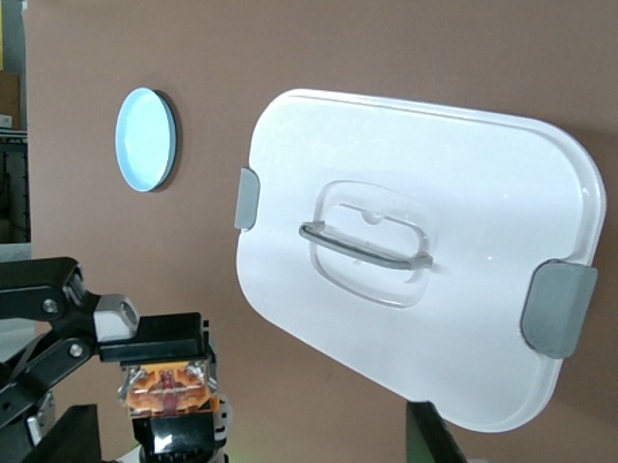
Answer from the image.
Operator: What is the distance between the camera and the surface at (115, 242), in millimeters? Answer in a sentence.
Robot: Along the camera's viewing axis, the surface at (115, 242) is 1069 mm out.
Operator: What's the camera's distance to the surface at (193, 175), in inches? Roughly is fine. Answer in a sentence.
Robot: Measured from the camera, the surface at (193, 175) is 34 in away.
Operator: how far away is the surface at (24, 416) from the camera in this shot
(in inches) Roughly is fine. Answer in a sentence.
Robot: The camera sees the surface at (24, 416) at a depth of 10 in.
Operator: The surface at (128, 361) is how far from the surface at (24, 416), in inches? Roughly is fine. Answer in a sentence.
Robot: The segment joining the surface at (24, 416) and the surface at (128, 361) has a length of 2 in.
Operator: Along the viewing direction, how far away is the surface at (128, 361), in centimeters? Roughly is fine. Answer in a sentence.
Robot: Relative to the camera, the surface at (128, 361) sits at a depth of 27 cm.
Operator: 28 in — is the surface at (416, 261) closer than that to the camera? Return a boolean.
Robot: True
